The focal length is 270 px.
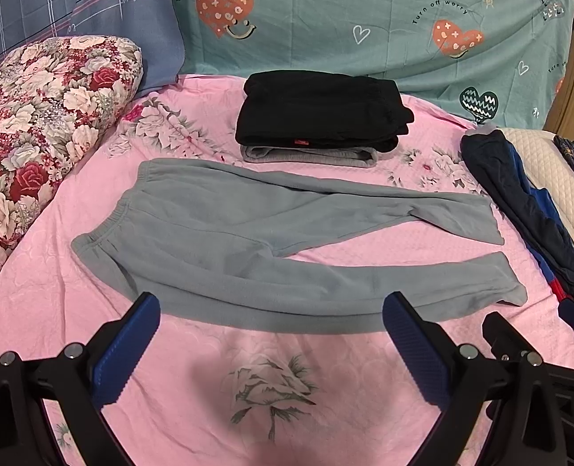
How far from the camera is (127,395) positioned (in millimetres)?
183

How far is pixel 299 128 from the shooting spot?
372 millimetres

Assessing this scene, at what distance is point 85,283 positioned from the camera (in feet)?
0.858

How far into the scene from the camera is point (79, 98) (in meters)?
0.366

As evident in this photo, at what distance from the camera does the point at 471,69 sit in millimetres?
525

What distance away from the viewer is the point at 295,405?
0.663 ft

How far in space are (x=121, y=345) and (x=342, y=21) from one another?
0.699m

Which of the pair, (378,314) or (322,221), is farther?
(322,221)

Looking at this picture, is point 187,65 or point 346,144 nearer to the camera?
point 346,144

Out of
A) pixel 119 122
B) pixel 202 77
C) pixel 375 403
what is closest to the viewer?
pixel 375 403

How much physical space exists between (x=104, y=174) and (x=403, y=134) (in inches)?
20.34

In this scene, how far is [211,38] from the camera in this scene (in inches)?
21.76

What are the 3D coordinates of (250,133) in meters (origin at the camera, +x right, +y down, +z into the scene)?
(-0.050, -0.141, 0.366)

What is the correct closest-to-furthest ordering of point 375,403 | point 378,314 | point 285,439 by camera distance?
point 285,439
point 375,403
point 378,314

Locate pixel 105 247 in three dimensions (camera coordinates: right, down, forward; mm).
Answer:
(-225, 21, 287)

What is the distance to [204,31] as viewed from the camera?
53.5 cm

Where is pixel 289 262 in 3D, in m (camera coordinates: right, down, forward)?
(0.002, 0.033, 0.301)

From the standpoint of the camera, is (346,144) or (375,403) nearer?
(375,403)

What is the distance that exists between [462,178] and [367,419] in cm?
49.1

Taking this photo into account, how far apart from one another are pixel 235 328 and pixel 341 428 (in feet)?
0.462

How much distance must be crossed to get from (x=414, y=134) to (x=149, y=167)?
0.540 metres

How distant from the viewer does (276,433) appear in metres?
0.181

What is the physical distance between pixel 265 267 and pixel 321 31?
1.862ft
